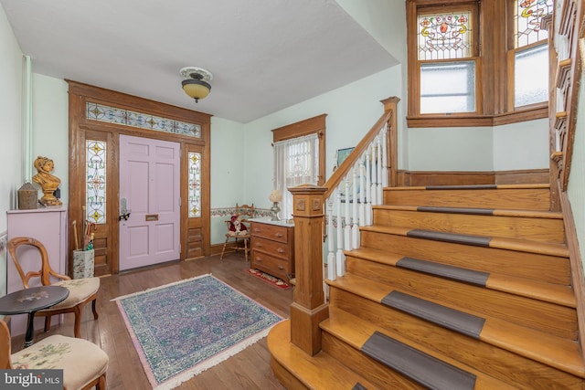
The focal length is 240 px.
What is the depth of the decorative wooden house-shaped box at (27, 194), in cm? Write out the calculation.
Edge pixels: (27, 182), (27, 209)
Real size ≈ 28.5 cm
Apparent size = 209 − 182 = 27 px
Distance from the camera = focal length × real size ÷ apparent size = 240 × 28.5 ÷ 27 = 253.3 cm
